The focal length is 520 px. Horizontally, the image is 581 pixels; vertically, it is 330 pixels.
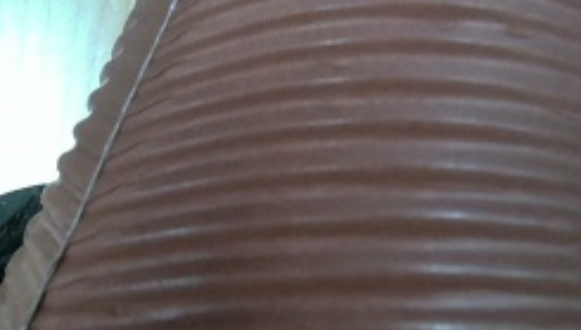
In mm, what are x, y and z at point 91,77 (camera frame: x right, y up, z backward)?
(-59, 26, -150)

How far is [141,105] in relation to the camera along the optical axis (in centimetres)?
6.2

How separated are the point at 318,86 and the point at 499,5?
22 millimetres

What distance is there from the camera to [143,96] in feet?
0.204

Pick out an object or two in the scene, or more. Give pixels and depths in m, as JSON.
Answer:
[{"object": "cup", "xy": [368, 191], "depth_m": 0.052}]

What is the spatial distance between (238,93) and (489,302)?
1.30 inches

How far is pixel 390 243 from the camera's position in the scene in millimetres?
50

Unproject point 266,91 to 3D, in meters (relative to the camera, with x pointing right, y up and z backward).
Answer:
(-0.003, 0.008, -0.057)

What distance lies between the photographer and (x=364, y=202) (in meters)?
0.051

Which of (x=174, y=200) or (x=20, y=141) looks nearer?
(x=174, y=200)

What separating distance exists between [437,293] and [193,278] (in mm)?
24

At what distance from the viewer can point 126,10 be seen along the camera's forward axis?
15.4cm

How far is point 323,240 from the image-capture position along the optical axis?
0.050m

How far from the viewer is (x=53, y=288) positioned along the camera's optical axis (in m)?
0.057

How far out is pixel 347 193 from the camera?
5.2 centimetres

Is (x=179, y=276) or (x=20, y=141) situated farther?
(x=20, y=141)

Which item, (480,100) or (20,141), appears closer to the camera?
(480,100)
